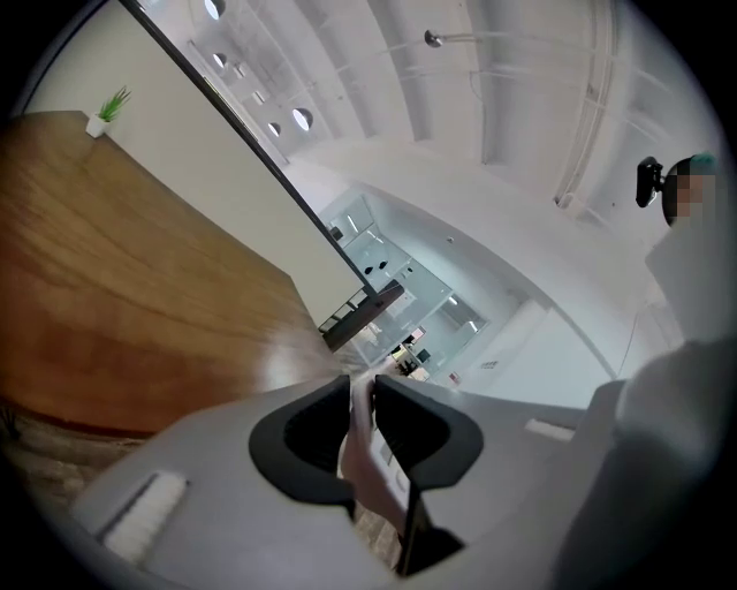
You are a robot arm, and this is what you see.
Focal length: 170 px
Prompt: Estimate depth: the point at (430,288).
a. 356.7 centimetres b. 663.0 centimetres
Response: a

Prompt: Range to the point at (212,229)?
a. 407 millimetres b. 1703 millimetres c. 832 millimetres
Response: a

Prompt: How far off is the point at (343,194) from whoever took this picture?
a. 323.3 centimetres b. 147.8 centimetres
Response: a

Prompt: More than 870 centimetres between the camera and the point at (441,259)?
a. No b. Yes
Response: a

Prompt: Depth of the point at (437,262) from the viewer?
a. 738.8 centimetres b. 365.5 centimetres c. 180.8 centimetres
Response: b

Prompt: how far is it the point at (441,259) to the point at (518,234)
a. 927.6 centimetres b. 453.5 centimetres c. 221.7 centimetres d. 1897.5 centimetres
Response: c

